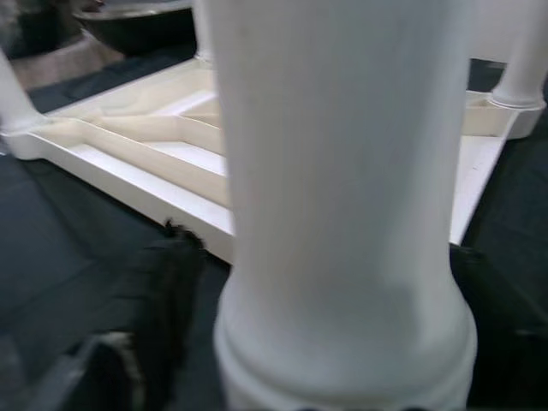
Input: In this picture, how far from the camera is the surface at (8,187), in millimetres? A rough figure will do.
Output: 379 mm
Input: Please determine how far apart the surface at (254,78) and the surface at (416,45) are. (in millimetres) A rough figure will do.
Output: 33 mm
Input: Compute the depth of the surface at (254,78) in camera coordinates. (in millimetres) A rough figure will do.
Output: 73 mm
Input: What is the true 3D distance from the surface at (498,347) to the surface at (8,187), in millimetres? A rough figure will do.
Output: 464 mm
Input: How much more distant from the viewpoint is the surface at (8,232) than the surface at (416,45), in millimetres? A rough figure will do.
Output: 250 mm
